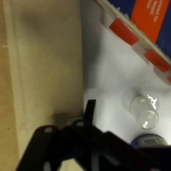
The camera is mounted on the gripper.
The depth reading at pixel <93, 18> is 0.169 metres.
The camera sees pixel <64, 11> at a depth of 0.115 metres.
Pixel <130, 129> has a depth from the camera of 0.199 metres.
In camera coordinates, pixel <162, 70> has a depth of 0.158 metres.
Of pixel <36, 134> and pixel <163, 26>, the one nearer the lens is pixel <36, 134>.
